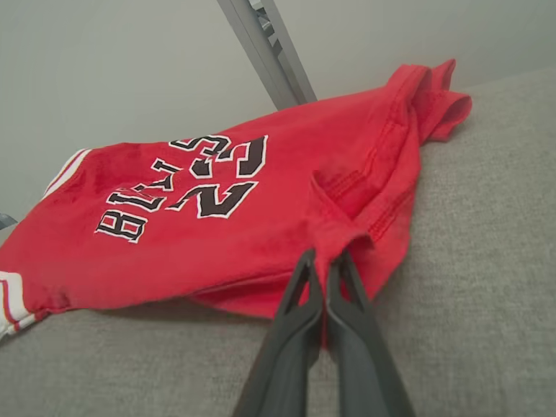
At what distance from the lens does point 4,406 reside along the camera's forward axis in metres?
0.210

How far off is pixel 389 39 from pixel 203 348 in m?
0.482

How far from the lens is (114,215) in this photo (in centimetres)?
31.9

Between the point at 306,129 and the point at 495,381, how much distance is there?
0.634ft

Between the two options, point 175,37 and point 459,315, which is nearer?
point 459,315

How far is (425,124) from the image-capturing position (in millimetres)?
216

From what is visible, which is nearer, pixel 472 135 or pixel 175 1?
pixel 472 135

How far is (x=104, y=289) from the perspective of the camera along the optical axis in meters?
0.223

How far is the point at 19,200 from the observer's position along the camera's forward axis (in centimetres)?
106.1

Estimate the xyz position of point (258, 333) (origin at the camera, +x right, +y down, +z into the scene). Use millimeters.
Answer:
(-9, 57, 161)

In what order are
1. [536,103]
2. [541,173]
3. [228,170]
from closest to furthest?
[541,173], [536,103], [228,170]

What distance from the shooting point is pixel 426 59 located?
49.5 cm

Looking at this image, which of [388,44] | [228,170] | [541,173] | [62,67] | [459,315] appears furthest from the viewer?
[62,67]

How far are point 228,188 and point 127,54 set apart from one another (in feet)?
1.565

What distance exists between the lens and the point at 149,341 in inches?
7.58

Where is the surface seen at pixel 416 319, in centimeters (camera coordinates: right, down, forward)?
(5.4, 4.3, 13.2)

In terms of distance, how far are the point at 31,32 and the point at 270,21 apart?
16.78 inches

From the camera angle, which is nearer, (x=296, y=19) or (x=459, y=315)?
(x=459, y=315)

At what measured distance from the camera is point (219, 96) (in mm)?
636

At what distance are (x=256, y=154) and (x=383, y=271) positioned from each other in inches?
6.52

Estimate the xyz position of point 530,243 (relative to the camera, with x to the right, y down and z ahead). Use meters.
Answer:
(0.103, 0.014, 0.134)

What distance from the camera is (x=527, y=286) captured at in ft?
0.396

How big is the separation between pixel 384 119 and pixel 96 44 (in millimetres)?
598
